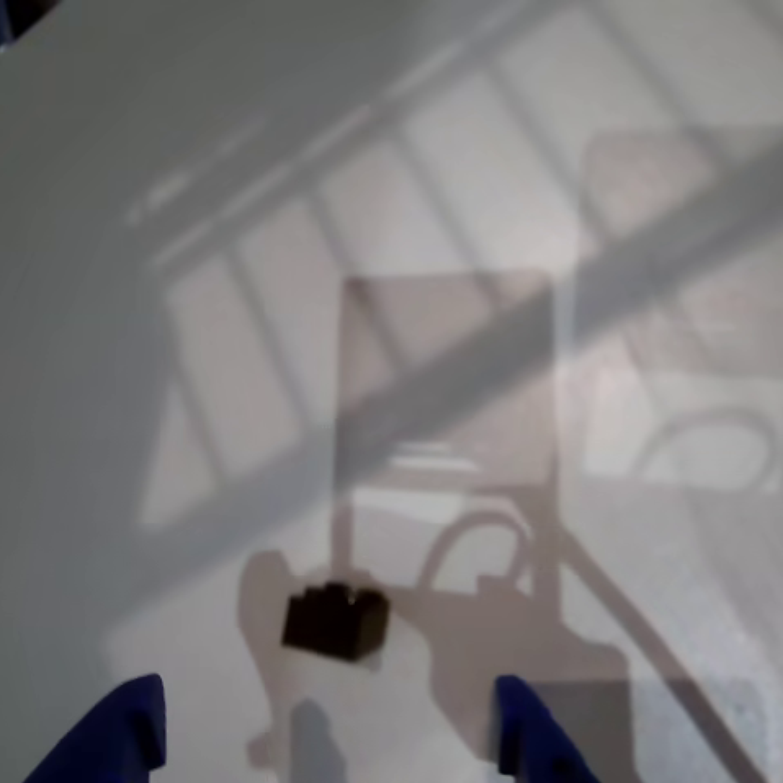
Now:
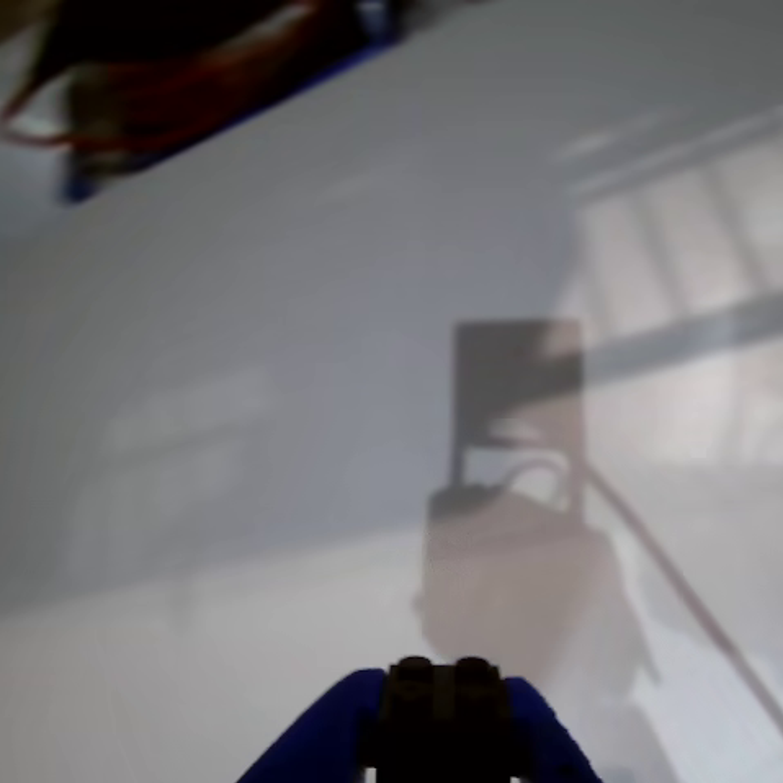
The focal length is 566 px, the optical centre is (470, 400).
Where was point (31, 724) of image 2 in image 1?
out of view
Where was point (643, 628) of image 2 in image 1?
out of view
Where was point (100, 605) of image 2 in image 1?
out of view
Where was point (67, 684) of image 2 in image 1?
out of view
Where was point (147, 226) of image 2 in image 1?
out of view
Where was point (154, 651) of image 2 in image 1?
out of view
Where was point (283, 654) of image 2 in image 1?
out of view
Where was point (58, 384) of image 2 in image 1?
out of view
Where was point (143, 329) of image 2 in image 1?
out of view
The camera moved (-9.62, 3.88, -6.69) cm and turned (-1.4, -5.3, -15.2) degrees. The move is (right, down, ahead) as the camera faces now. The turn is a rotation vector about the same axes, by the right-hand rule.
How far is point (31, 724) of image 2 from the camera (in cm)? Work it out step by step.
Same point in image 1: out of view, so can't triangulate
Estimated depth ~ 30.9 cm
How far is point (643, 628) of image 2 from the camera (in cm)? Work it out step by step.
Same point in image 1: out of view, so can't triangulate
Estimated depth ~ 20.7 cm
